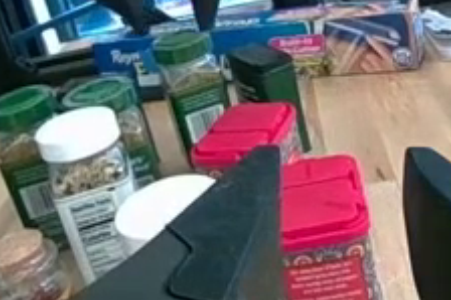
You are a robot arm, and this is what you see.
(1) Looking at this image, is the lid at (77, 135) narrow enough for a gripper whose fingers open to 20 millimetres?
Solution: no
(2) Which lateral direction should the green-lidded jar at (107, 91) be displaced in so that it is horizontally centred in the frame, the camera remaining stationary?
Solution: right
